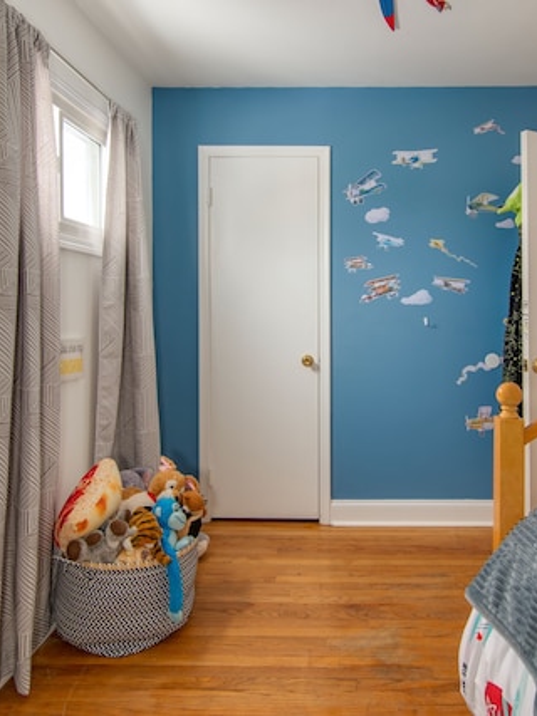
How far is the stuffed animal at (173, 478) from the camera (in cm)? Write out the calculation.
Opposite edges: (147, 485), (198, 485)
True size: about 20.4 cm
Apparent size = 198 - 147 = 51 px
Focal length: about 610 px
Distance from the camera = focal length * true size / apparent size = 610 * 20.4 / 51 = 244.0 cm
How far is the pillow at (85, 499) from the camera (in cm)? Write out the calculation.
Opposite edges: (120, 473), (54, 539)
True size: about 31.7 cm
Apparent size = sqrt((120 - 54)^2 + (539 - 473)^2) = 93 px
Distance from the camera = focal length * true size / apparent size = 610 * 31.7 / 93 = 207.9 cm
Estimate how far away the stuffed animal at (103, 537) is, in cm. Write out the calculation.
Opposite edges: (64, 557), (129, 523)
True size: about 24.6 cm
Apparent size = sqrt((129 - 64)^2 + (557 - 523)^2) = 73 px
Distance from the camera = focal length * true size / apparent size = 610 * 24.6 / 73 = 205.6 cm
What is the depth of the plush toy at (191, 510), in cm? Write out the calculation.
Opposite edges: (191, 489), (192, 536)
True size: about 18.2 cm
Apparent size = sqrt((192 - 191)^2 + (536 - 489)^2) = 47 px
Distance from the camera = focal length * true size / apparent size = 610 * 18.2 / 47 = 236.2 cm
